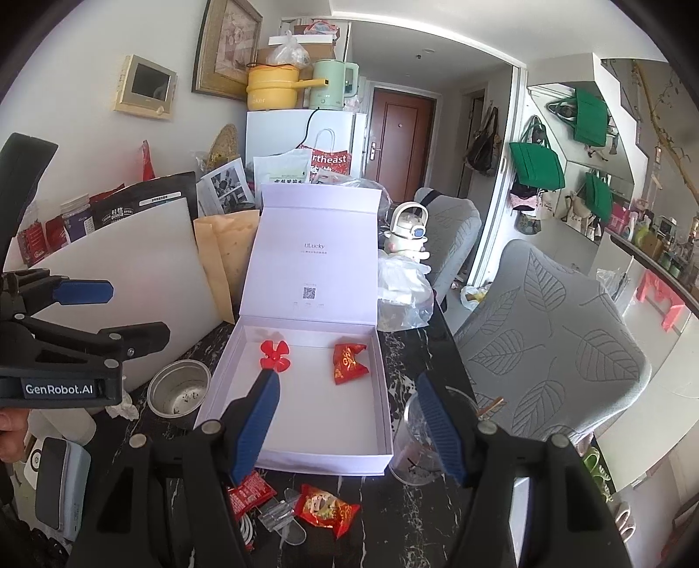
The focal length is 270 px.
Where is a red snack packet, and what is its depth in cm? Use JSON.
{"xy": [348, 357], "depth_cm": 39.4}
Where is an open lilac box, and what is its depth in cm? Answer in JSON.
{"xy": [385, 393], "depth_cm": 32.2}
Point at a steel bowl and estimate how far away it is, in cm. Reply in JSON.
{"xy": [178, 392], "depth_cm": 32.2}
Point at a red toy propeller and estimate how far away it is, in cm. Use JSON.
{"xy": [274, 352], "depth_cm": 39.0}
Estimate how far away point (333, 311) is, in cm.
42.6
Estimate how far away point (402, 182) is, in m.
3.788
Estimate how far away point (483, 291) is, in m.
2.034
